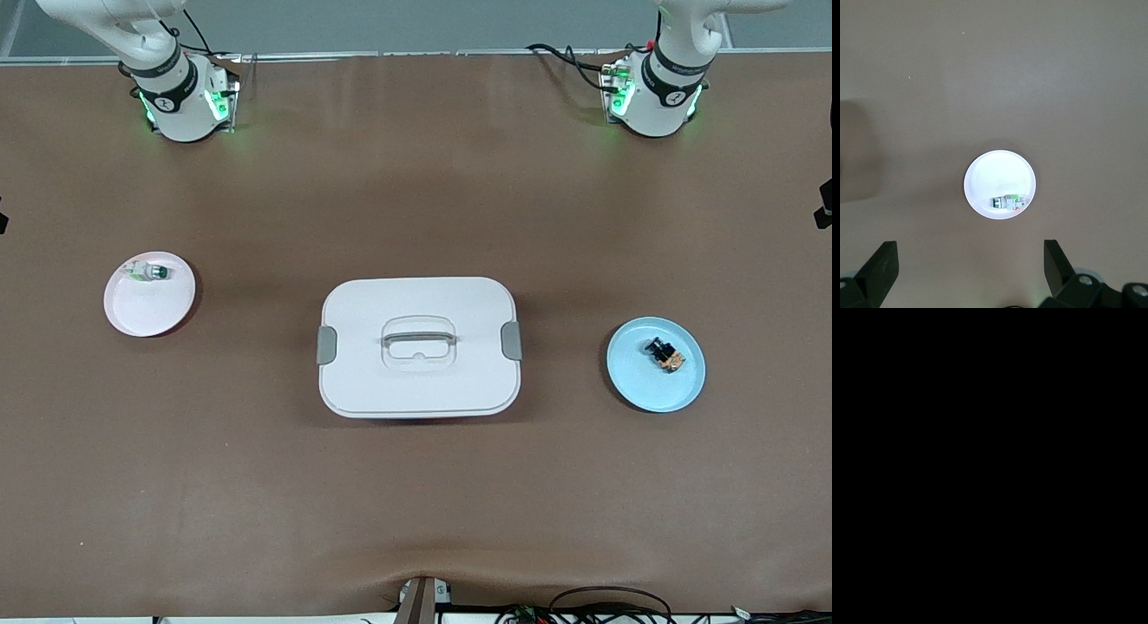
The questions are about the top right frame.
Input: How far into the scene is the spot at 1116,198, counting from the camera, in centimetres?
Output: 67.8cm
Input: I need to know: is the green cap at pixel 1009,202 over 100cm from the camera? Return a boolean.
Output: false
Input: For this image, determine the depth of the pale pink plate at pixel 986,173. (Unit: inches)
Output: 25.3in
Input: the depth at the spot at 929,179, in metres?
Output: 0.645m
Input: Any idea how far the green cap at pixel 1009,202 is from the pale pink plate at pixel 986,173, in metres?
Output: 0.097m
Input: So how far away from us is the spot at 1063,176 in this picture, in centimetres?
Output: 66.1cm
